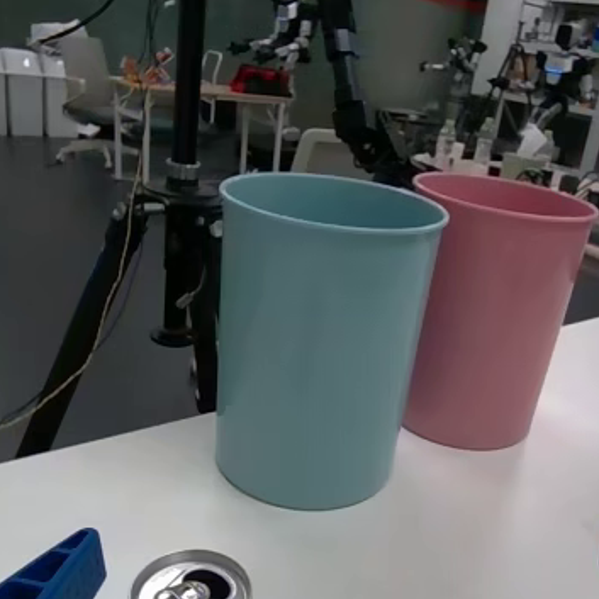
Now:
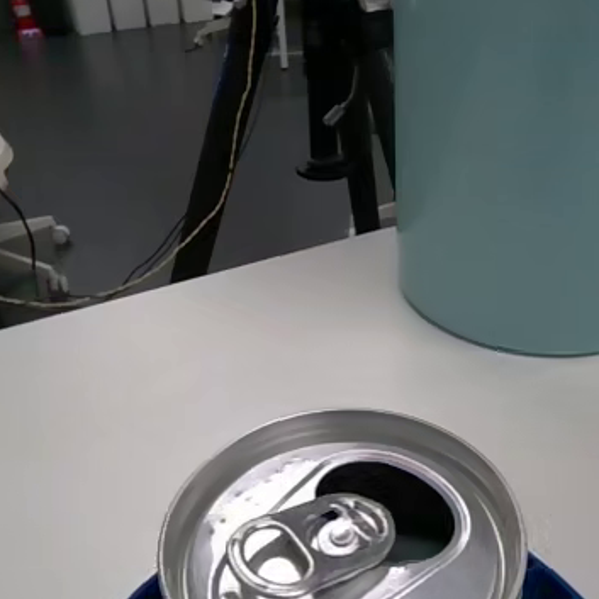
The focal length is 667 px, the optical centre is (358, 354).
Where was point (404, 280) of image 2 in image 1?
[219, 457]
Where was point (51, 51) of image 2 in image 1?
out of view
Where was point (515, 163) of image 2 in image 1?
[279, 405]
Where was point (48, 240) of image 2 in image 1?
out of view
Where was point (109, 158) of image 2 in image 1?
out of view
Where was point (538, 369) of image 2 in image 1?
[295, 518]
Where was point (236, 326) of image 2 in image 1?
[105, 484]
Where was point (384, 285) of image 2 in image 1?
[207, 457]
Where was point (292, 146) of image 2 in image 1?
[147, 272]
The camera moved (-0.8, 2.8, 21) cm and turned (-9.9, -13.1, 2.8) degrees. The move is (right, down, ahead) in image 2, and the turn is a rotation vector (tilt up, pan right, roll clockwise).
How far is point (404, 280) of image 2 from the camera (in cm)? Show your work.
Match in image 1: (219, 457)
Lens distortion: small
Corrected for the turn = (219, 457) rotated by (9.9, 13.1, -2.8) degrees = (377, 342)
Shift in y = 342 - 280 = 62 px
Pixels from centre = 342 - 354 = -12 px
Depth = (focal length * move down - pixels from centre * move ahead) / shift = (667 * 2.8 - (-12) * 21) / 62 = (1867.6 - (-252)) / 62 = 2119.6 / 62 = 34.2 cm
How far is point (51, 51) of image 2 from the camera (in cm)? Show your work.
Match in image 1: out of view, so can't triangulate
Depth: about 522.9 cm
